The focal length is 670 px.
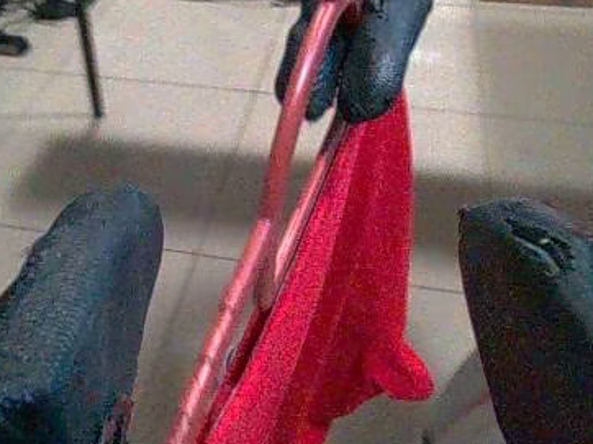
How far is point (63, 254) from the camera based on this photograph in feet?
0.243

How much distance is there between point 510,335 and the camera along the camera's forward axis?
0.281 feet

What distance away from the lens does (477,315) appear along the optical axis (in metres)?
0.098

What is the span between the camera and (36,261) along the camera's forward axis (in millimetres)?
74

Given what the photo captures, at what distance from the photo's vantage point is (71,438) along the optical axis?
64mm

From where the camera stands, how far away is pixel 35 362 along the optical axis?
61 millimetres

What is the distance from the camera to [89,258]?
7.3cm

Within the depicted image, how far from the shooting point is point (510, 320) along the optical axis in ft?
0.281

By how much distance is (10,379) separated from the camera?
0.194 feet
